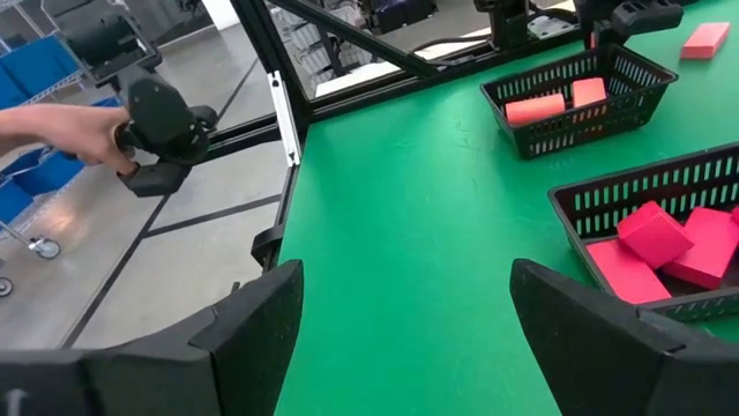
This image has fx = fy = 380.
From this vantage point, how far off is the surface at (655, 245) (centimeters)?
24.3
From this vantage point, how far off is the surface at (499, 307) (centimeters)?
27.9
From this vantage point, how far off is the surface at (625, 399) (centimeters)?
6.5
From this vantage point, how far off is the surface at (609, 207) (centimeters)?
27.9
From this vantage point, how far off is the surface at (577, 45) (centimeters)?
52.2
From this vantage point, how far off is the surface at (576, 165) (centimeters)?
35.9
